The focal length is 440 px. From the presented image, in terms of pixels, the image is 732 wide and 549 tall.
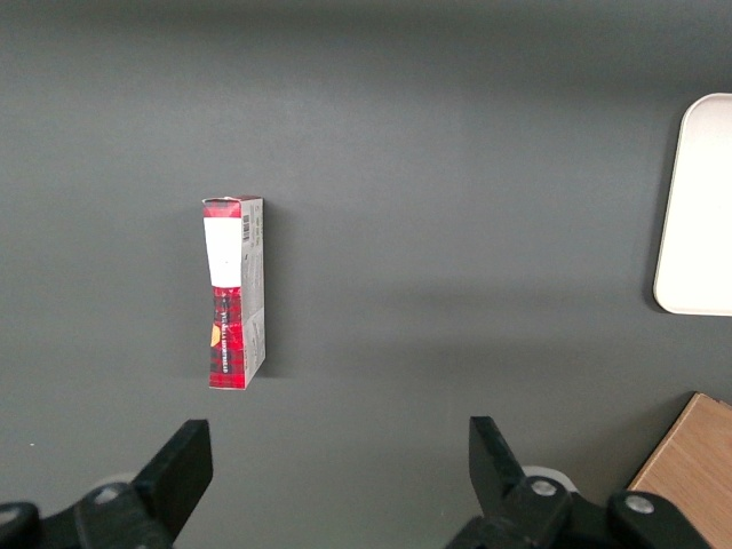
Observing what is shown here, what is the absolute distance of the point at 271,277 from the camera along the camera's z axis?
0.542 meters

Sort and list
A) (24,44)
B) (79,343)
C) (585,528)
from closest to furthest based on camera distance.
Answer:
(585,528) → (24,44) → (79,343)

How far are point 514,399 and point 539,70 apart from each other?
40.0 cm

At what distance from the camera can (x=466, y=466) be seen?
0.630 m

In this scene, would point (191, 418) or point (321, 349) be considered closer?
point (321, 349)

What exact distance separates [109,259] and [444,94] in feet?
1.449

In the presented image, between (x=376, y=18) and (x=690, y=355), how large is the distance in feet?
1.851

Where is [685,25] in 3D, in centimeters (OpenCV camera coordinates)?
(34.8, -28.1, 48.8)

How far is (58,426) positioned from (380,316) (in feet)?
1.466

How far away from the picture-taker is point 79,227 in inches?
20.70

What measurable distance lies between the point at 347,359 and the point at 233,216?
234 millimetres

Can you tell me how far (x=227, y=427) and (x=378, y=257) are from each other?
30.0cm

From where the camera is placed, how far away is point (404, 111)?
1.654 feet

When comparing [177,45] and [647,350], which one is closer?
[177,45]

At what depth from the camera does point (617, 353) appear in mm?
566

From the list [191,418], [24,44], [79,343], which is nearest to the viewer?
[24,44]

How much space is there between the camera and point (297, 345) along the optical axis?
1.840ft

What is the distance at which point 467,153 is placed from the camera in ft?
1.685

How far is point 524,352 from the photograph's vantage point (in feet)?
1.852

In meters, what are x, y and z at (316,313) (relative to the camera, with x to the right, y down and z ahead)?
(-0.066, 0.042, 0.552)

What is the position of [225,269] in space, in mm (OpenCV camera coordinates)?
(-143, -11, 443)

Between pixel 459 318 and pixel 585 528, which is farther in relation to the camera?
pixel 459 318

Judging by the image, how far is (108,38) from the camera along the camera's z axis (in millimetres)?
486
